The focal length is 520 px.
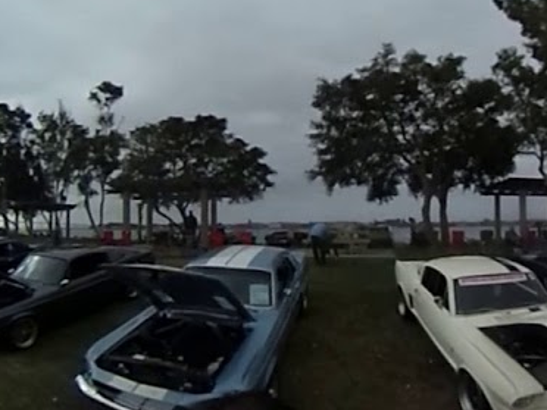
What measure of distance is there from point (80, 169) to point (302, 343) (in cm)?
1343

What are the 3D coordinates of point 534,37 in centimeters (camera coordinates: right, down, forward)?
(631, -404, 1248)

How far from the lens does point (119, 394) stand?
366 centimetres

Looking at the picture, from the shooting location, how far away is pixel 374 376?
470 centimetres

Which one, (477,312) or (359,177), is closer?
(477,312)

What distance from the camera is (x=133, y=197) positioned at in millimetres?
14388

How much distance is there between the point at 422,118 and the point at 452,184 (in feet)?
8.55

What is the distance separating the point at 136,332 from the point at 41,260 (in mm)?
2588

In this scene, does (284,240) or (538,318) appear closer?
(538,318)

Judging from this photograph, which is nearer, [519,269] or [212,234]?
[519,269]

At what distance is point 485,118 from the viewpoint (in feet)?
45.4

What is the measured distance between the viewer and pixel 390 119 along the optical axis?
14569 millimetres

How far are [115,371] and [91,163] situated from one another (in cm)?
1390

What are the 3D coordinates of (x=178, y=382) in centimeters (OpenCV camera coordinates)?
(-64, 121, 357)

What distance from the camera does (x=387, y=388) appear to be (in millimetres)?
4473

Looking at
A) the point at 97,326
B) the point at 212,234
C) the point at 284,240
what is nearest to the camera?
the point at 97,326

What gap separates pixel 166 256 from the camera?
10.0m

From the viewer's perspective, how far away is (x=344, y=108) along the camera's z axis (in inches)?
588

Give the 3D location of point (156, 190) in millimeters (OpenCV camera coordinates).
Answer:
(-2944, -362, 13512)

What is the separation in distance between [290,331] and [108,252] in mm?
3064

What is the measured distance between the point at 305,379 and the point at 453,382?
1308 millimetres

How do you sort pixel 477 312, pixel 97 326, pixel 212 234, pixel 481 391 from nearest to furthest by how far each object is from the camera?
pixel 481 391
pixel 477 312
pixel 97 326
pixel 212 234

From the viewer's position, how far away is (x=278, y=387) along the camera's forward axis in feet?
14.1
